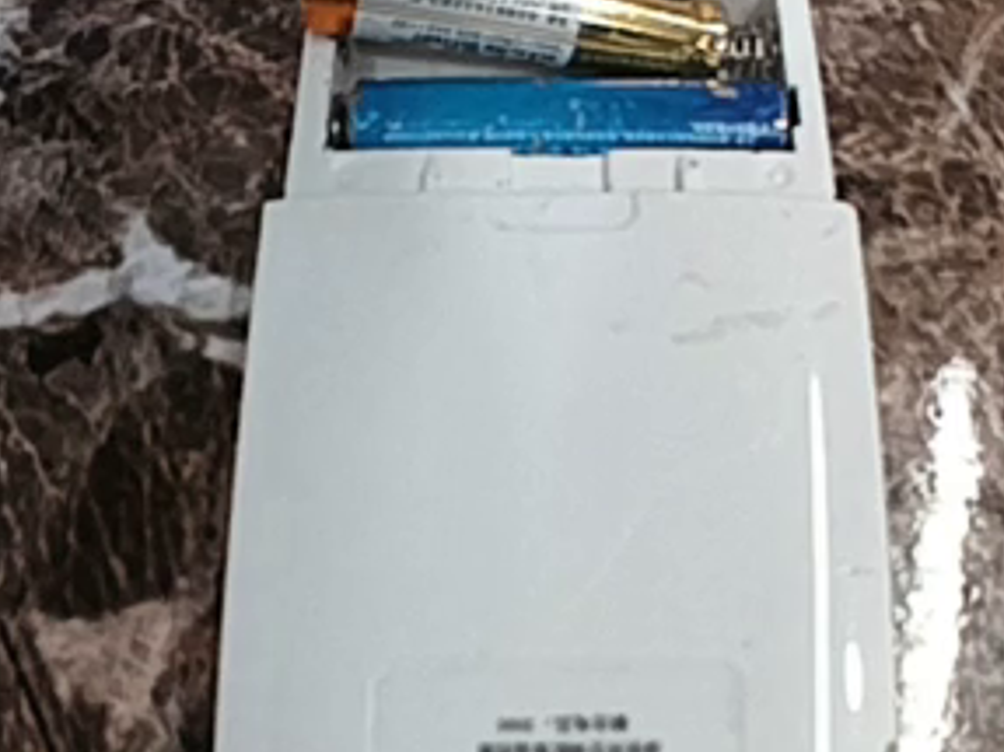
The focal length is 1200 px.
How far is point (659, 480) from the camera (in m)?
0.096
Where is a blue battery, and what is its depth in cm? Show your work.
Position in the image: (557, 120)
Endpoints: (348, 115), (788, 115)
Size in the image = 788 - 348 = 440 px
Actual size ≈ 4.2 cm
Distance from the camera = focal length · actual size / size in the image = 1200 · 4.2 / 440 = 11.5 cm
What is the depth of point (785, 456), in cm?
9.6
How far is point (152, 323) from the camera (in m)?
0.120
